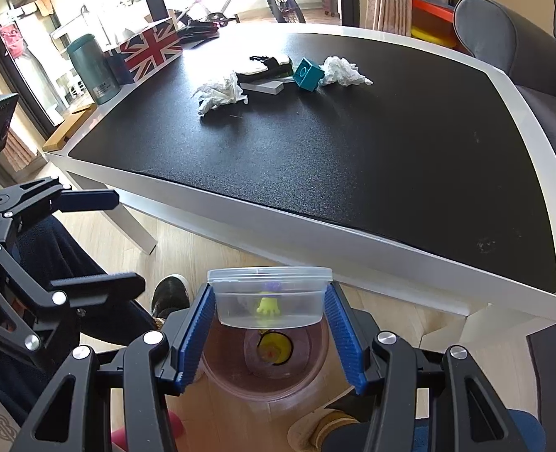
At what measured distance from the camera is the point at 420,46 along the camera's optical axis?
364 mm

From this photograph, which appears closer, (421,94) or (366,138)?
(366,138)

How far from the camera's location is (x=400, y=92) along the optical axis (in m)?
0.263

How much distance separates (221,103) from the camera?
26.8 cm

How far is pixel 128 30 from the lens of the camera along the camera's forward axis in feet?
1.175

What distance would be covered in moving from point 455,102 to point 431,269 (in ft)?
0.801

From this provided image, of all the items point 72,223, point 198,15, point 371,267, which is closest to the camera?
point 371,267

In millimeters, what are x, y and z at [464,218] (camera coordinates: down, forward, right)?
(-6, 163, 148)

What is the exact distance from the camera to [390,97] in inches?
10.05

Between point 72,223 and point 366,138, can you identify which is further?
point 72,223

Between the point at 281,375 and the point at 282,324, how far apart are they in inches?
18.83

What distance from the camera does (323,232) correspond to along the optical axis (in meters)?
0.184

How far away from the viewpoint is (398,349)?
6.9 cm

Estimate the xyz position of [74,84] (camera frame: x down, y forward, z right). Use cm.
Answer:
(-153.6, 177.4, -217.4)

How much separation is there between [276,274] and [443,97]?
0.331m

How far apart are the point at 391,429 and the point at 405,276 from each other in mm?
159

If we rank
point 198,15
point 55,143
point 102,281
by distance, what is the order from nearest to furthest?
1. point 102,281
2. point 55,143
3. point 198,15

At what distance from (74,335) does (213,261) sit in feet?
1.981

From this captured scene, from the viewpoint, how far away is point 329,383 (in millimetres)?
486

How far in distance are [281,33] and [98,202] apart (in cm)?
50.6

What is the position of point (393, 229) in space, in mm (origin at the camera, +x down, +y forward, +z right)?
(3, 167, 81)

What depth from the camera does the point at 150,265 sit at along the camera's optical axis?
69.7cm

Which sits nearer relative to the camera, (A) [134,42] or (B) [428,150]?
(B) [428,150]
